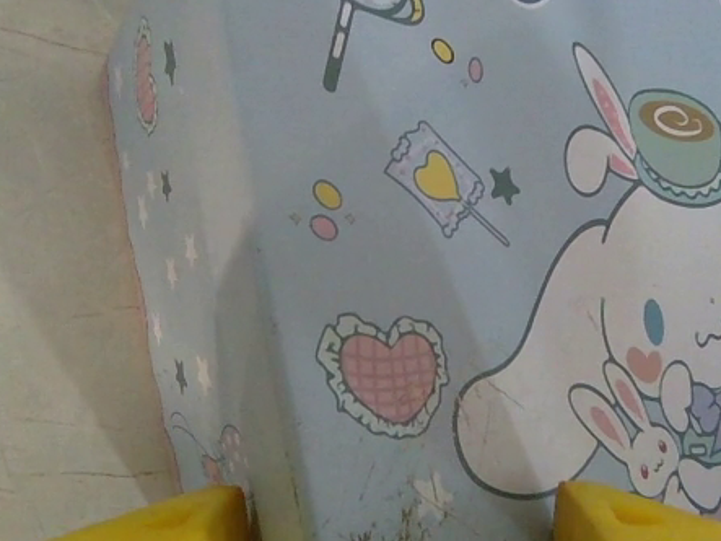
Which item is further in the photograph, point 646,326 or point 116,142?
point 116,142

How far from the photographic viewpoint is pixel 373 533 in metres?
0.079

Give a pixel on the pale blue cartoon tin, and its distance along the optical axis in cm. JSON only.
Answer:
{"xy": [533, 212], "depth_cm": 10.0}

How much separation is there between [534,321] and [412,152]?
0.032 metres

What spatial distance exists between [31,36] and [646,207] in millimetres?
129

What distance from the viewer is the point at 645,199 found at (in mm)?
114

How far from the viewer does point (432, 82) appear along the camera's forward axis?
9.4 cm

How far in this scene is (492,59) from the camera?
3.94 inches

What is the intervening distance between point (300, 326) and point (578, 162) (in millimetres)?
57

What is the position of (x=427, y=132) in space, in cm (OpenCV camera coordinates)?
(1.0, -2.0, 9.2)

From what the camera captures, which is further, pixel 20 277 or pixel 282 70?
pixel 20 277

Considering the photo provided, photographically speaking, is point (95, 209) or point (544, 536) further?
point (95, 209)

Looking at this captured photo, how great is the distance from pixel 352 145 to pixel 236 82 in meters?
0.017

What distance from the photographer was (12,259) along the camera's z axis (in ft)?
0.423

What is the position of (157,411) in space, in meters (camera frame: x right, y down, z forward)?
(-0.043, 0.030, 0.138)

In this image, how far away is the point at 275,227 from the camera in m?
0.081

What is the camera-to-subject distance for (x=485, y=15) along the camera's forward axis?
101mm

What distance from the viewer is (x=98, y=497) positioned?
0.130 m
